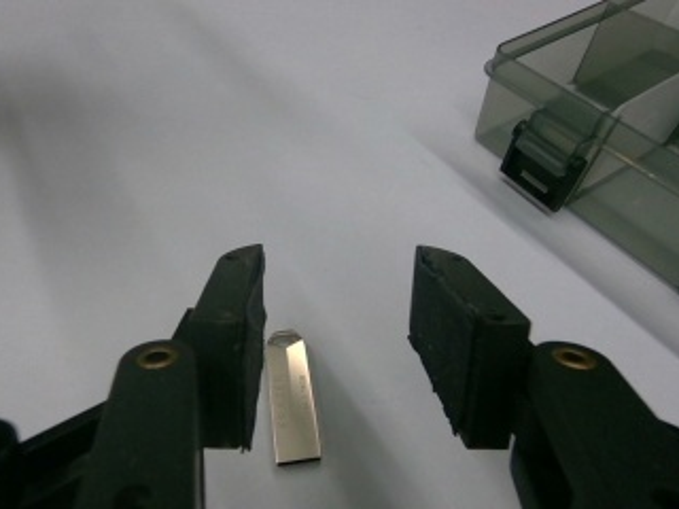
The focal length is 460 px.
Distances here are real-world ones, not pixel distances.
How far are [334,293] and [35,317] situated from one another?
0.102 meters

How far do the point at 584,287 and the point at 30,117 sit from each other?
250 millimetres

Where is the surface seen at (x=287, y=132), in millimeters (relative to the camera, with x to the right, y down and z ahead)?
(-24, -55, 207)

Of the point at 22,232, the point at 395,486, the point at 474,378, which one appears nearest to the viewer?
the point at 474,378

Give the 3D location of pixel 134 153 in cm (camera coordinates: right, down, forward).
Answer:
(-9.1, -4.5, 19.7)

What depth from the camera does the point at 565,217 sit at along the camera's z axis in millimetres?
179

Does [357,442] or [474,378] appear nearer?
[474,378]

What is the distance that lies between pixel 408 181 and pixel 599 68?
10.2 cm

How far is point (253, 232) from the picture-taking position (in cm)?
17.1

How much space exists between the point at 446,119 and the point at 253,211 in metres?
0.100

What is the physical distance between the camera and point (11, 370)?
13.6 centimetres

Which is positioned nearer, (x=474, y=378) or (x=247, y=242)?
(x=474, y=378)

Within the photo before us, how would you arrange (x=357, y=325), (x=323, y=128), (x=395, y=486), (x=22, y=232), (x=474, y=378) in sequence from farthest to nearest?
(x=323, y=128) > (x=22, y=232) > (x=357, y=325) > (x=395, y=486) > (x=474, y=378)

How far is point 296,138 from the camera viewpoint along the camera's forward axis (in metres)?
0.204

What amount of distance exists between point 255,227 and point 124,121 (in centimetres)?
9.6

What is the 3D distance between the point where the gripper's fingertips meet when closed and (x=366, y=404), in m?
0.043

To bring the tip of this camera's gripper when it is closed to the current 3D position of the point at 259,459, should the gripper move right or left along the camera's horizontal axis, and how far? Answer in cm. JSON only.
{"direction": "left", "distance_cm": 2.1}

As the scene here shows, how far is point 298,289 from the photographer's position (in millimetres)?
157

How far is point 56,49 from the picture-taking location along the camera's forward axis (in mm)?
249

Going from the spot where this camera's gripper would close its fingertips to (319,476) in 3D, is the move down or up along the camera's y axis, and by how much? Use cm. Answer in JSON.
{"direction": "down", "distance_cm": 5.2}

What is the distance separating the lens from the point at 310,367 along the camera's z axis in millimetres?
140

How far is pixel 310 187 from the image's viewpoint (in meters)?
0.186

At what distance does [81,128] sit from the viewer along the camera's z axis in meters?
0.208

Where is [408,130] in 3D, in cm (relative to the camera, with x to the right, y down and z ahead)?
(3.0, -5.5, 20.8)

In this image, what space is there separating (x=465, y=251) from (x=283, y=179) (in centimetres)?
7.7

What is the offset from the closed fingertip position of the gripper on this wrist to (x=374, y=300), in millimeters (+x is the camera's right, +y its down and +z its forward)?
(12, 9, 42)
